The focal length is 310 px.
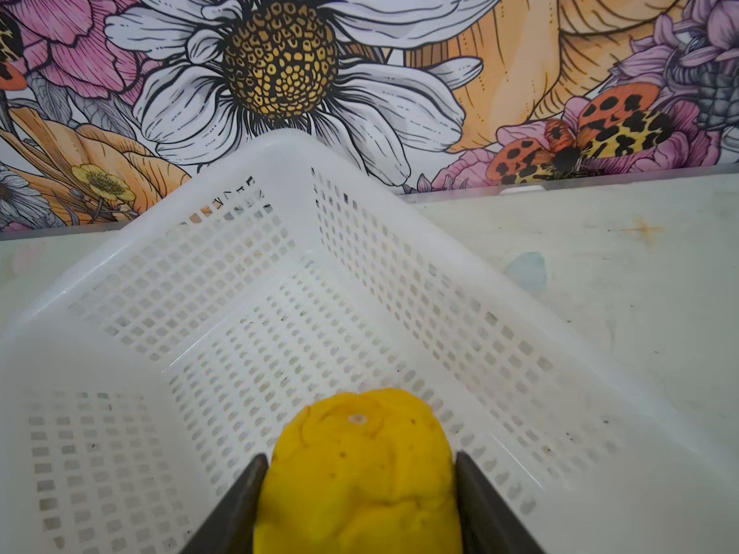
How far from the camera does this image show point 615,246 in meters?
0.271

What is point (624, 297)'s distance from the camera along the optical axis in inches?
9.81

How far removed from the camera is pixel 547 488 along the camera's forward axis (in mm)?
188

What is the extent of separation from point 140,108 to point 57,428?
0.873 ft

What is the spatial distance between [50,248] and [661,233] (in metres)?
0.689

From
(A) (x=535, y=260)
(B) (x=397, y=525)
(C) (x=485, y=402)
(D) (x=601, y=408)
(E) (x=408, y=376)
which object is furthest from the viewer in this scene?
(A) (x=535, y=260)

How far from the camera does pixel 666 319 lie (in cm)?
23.6

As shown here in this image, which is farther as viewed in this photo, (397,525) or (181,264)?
(181,264)

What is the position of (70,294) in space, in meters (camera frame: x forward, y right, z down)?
(0.216, -0.214, 0.012)

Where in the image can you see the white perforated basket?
(293, 158)

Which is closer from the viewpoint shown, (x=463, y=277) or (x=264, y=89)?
(x=463, y=277)

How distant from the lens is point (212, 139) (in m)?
0.323

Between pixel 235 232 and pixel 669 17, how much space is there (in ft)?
1.151

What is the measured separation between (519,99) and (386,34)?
123 millimetres

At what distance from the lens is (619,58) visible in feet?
0.811

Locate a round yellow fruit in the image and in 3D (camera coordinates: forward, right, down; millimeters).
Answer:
[360,495], at (69, -2, 47)

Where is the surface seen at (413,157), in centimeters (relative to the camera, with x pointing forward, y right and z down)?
(32.7, 4.5, -11.4)

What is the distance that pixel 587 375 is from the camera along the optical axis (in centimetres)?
13.5

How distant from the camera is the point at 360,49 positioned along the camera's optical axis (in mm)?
250
